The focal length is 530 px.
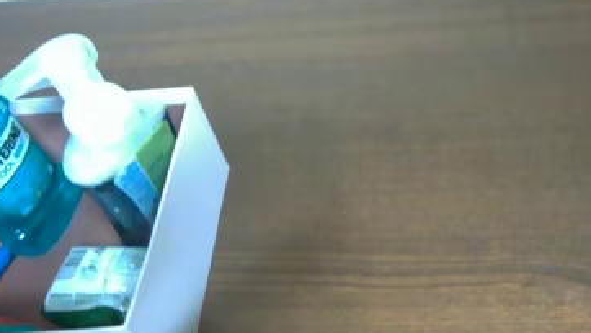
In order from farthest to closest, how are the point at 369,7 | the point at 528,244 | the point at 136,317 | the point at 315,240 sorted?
the point at 369,7, the point at 315,240, the point at 528,244, the point at 136,317

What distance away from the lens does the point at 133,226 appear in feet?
1.33

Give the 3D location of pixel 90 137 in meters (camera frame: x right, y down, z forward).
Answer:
(-0.126, -0.017, 0.359)

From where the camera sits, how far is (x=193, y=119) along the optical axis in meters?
0.41

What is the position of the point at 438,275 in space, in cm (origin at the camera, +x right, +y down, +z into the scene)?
(10.4, 7.9, 37.2)

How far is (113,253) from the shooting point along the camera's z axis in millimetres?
403

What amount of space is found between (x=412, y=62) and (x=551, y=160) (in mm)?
178

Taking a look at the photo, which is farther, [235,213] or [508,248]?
[235,213]

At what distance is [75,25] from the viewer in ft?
2.26

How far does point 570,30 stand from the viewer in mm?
522

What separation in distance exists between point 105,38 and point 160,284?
41.4cm

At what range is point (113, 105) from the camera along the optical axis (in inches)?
14.12

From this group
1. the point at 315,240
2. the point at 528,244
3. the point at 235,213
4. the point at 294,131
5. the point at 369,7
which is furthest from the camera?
the point at 369,7

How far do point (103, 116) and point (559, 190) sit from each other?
0.34 metres

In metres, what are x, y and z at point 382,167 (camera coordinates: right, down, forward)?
(0.076, 0.001, 0.450)

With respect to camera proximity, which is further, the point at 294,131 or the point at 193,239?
the point at 294,131

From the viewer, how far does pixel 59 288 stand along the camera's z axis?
0.40m

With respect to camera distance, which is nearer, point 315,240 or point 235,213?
point 315,240

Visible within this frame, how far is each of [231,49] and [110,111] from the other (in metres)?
0.26

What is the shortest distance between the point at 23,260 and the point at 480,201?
37.0cm

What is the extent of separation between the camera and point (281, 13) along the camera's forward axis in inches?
24.75

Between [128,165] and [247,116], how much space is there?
17.3 centimetres

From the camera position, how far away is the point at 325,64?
0.55 meters
